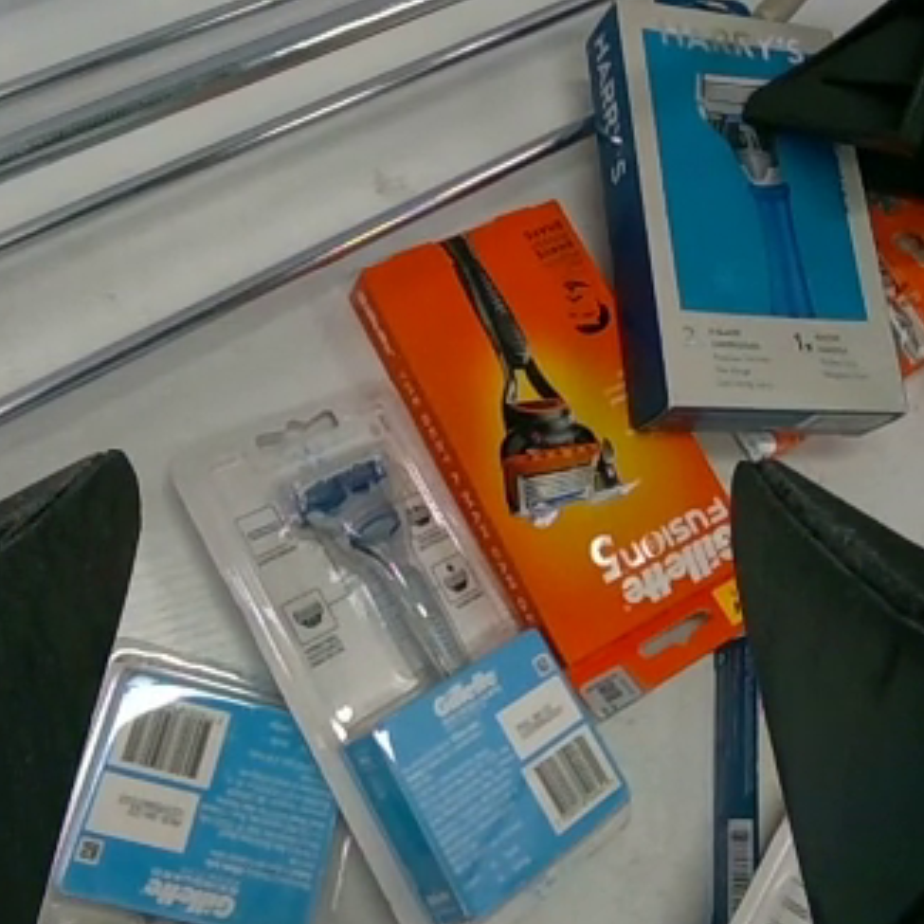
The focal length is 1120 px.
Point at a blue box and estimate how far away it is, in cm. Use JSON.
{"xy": [490, 777], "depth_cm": 37.8}
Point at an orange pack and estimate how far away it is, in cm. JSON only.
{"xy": [604, 527], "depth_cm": 43.9}
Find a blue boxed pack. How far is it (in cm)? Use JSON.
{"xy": [200, 854], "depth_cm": 35.6}
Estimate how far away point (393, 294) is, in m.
0.45
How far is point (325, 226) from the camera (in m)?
0.48
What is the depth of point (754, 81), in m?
0.50
